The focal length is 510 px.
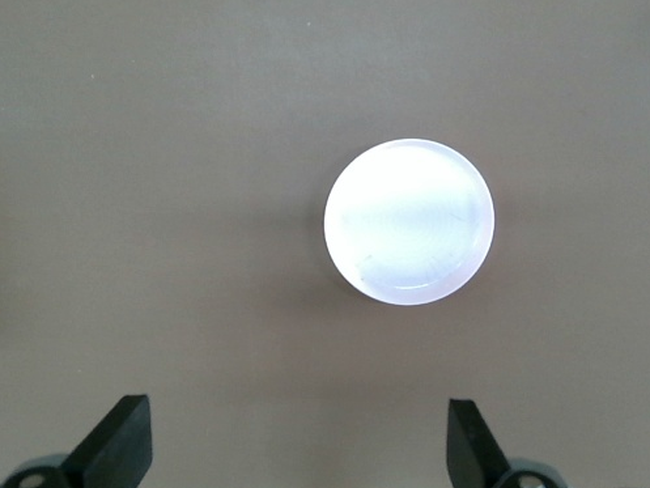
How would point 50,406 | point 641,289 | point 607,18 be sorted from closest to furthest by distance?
point 607,18, point 641,289, point 50,406

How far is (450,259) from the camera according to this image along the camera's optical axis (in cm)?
57.1

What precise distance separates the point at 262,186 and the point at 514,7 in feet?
1.077

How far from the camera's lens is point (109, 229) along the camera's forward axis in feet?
1.918

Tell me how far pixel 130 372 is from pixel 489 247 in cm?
45.4

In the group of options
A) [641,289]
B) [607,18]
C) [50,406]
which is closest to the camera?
[607,18]

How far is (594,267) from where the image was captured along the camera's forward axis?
57.2cm

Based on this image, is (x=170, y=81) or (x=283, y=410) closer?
(x=170, y=81)

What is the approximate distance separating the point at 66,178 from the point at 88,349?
0.208 m

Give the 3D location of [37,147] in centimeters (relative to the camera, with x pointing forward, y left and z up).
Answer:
(56.6, 32.2, 10.8)

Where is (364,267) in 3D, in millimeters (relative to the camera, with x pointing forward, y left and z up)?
(577, -45, -26)

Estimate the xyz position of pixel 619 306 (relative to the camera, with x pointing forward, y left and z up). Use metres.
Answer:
(0.582, -0.344, -0.073)

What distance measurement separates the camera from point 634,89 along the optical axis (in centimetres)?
52.5

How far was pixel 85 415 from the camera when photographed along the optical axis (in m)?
0.640

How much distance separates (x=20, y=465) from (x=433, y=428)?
0.526 meters

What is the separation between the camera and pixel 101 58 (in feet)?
1.775

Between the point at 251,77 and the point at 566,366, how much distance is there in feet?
1.626

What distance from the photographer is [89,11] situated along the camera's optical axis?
0.530 m

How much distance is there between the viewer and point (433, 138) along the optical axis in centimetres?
54.6

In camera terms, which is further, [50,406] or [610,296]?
[50,406]

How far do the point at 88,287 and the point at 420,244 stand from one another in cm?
39.1

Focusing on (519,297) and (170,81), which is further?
(519,297)

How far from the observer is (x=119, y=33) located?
21.03 inches
